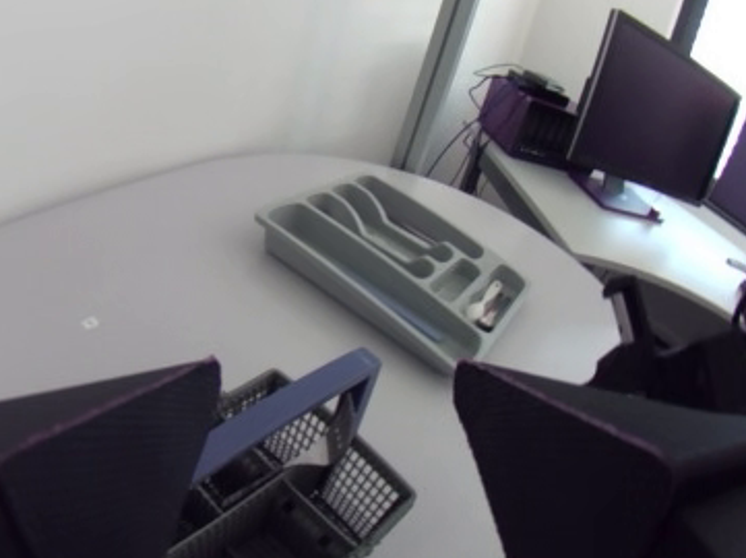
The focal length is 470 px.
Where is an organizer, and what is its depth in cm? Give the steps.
Position in the image: (354, 236)
Endpoints: (302, 196), (498, 334)
Apparent size = sqrt((498 - 302)**2 + (334 - 196)**2) = 240 px
Physical size ~ 35.7 cm
Depth = focal length * physical size / apparent size = 470 * 35.7 / 240 = 69.9 cm
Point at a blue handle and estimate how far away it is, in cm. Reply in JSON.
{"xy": [346, 375], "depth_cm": 24.8}
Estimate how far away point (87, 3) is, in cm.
51.3
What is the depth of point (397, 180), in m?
0.982
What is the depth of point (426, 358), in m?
0.562
